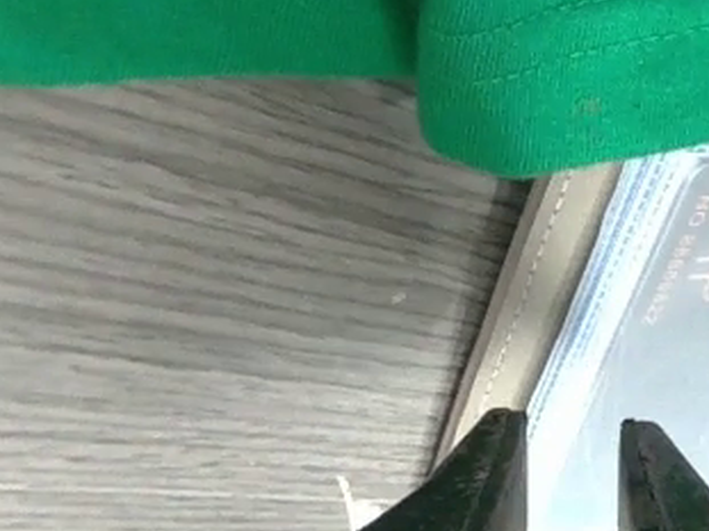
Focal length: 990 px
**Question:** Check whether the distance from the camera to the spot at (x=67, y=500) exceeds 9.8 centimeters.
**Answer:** Yes

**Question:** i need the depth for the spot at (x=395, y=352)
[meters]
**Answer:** About 0.157 meters

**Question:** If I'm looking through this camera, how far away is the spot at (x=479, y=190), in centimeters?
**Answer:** About 14.1 centimeters

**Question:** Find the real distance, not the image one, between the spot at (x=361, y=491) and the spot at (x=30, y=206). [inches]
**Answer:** About 3.2 inches

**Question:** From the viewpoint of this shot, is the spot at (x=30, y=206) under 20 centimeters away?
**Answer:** Yes

